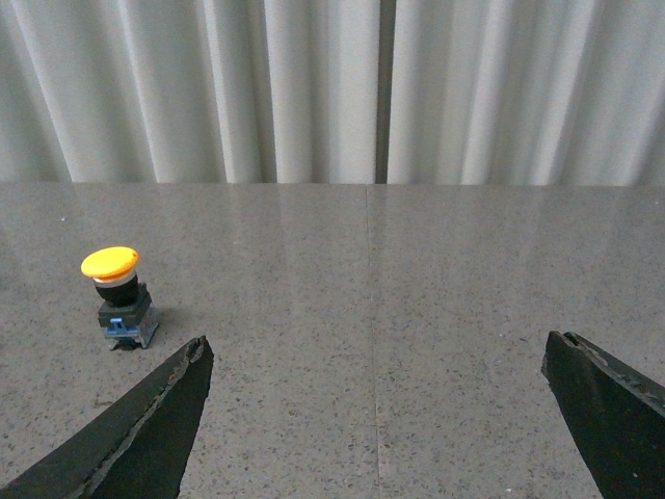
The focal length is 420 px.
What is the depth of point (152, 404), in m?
0.073
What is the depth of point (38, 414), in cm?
27.6
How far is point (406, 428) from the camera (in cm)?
26.6
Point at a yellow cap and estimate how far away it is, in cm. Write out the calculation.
Pixel: (109, 264)
Endpoints: (82, 263), (136, 263)
Span in the image = 136 - 82 = 54 px
Real span: about 3.8 cm
Depth = focal length * real span / span in the image = 420 * 3.8 / 54 = 29.6 cm
